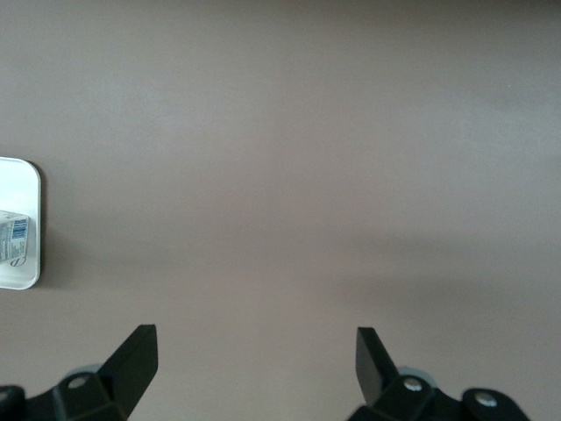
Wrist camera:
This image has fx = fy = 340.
Depth reading at the spot at pixel 146,208 in inches? Just the number. 21.8
Please estimate how far the spot at pixel 484,104 lies from the spot at pixel 171,300. (in inches) Just the number. 23.4
Report the depth value at the spot at pixel 171,300. (in inches) Just the number. 22.8
Which one is deeper in the image, the spot at pixel 145,53 or the spot at pixel 289,377? spot at pixel 289,377
how far away is the spot at pixel 336,214 from the camera in this shot
(in inches) Just the number. 21.6
distance from camera to the spot at pixel 484,104 in inches? Just the number. 20.3
How far back from the lens is the spot at pixel 223,175 in inches? Just the number. 21.4
Estimate the true distance between the spot at pixel 289,377 and the spot at pixel 223,175. (in inches) Just the number. 14.5
